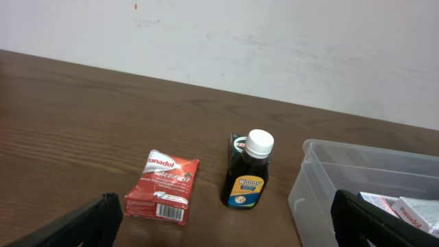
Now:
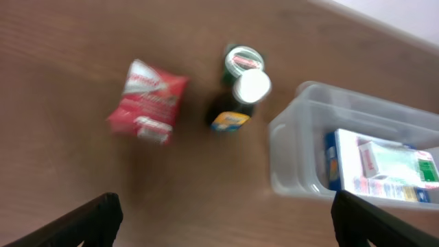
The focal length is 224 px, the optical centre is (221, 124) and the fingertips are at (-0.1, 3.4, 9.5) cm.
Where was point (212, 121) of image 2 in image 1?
[229, 194]
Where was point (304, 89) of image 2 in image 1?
[308, 148]
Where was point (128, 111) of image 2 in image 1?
[144, 188]
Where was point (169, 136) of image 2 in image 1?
[185, 211]
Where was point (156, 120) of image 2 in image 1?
[172, 195]
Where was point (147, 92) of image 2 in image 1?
[162, 171]
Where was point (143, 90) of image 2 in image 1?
[158, 170]
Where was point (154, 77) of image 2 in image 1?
[169, 160]
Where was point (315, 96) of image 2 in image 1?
[321, 154]
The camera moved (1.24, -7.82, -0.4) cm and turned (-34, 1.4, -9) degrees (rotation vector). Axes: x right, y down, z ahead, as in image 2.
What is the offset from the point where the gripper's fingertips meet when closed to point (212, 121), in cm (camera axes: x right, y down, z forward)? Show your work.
In image 1: (229, 194)
Lens distortion: small
With the camera's turn undone = (229, 194) rotated by (34, -1.4, 9) degrees = (223, 58)
Disparity in y = 58 - 121 = -63 px
Pixels from centre = 58 - 124 = -66 px
Depth = (focal length * move down - pixels from centre * move ahead) / disparity = (224 * (-7.82) - (-66) * (-0.4)) / (-63) = (-1751.68 - 26.4) / (-63) = -1778.08 / (-63) = 28.2 cm
Right of the camera = (x - centre x) * depth / focal length = (212 - 221) * 28.2 / 224 = -1.1 cm
Down from the camera = (y - centre y) * depth / focal length = (121 - 124) * 28.2 / 224 = -0.4 cm
Offset = (right, down, depth) - fingertips = (-1.1, -0.4, 28.2) - (-0.1, 3.4, 9.5) = (-1.0, -3.8, 18.7) cm
Between the fingers? no
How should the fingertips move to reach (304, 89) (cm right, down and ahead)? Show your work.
In image 1: (308, 148)
Lens distortion: small
With the camera's turn undone = (308, 148) rotated by (34, -1.4, 9) degrees = (316, 22)
Disparity in y = 22 - 89 = -67 px
Pixels from centre = 22 - 124 = -102 px
Depth = (focal length * move down - pixels from centre * move ahead) / disparity = (224 * (-7.82) - (-102) * (-0.4)) / (-67) = (-1751.68 - 40.8) / (-67) = -1792.48 / (-67) = 26.8 cm
Right of the camera ≈ 10.1 cm
Down from the camera ≈ -4.2 cm
Offset = (right, down, depth) - fingertips = (10.1, -4.2, 26.8) - (-0.1, 3.4, 9.5) = (10.2, -7.6, 17.3) cm
Between the fingers? no
